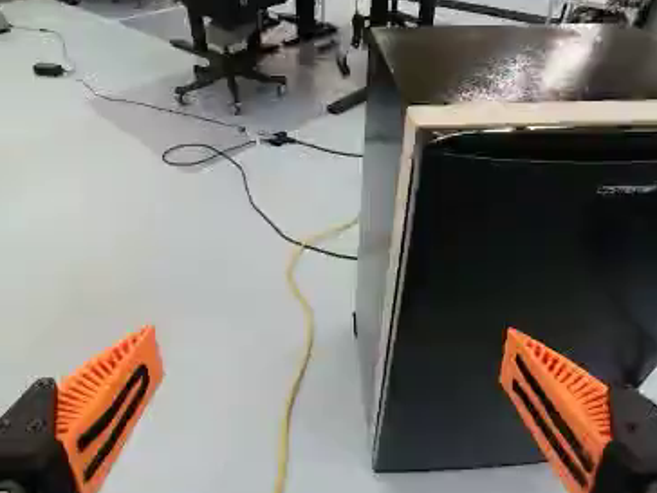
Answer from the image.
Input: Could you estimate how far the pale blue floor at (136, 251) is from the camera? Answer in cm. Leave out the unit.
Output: 151.4
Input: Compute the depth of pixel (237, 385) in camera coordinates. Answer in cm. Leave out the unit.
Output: 110.7
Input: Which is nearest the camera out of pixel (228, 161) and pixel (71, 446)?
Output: pixel (71, 446)
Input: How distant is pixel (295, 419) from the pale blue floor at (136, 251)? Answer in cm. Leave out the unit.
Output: 85.8
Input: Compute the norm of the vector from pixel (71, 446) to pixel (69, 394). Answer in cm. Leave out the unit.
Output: 2.1
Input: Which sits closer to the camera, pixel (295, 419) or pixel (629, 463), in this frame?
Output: pixel (629, 463)
